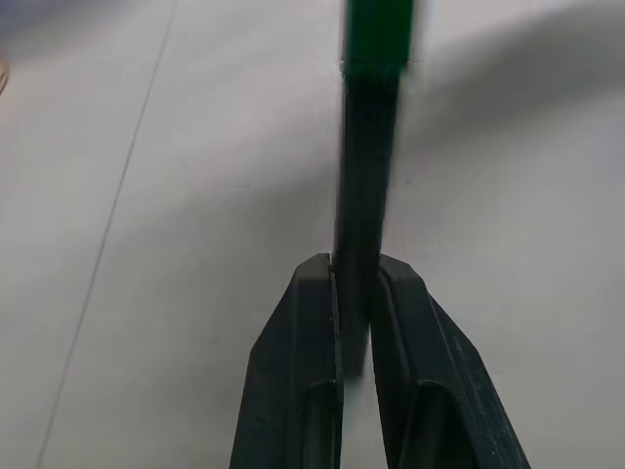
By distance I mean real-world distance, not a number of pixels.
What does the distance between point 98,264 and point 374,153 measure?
0.785 feet

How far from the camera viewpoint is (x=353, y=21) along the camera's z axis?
6.7 centimetres

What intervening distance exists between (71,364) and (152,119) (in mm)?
210

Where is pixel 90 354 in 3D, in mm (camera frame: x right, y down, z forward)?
(-126, 67, 216)

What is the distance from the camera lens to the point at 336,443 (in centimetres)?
6.4

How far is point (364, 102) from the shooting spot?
0.07 meters

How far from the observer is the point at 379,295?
0.261 ft

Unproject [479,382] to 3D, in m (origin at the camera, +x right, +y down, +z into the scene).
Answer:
(0.026, 0.023, 0.061)

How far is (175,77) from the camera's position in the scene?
361mm

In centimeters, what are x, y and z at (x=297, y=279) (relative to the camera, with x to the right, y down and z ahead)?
(-0.3, 0.9, 8.0)

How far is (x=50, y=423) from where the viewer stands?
7.88 inches

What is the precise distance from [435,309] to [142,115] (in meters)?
0.34

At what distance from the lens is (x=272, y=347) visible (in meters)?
0.07

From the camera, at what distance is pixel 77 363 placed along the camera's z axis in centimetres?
21.5

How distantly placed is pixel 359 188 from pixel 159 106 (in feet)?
1.05

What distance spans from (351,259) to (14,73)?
65.1 centimetres

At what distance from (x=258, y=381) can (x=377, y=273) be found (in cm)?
3.5

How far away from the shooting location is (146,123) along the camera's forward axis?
332 millimetres
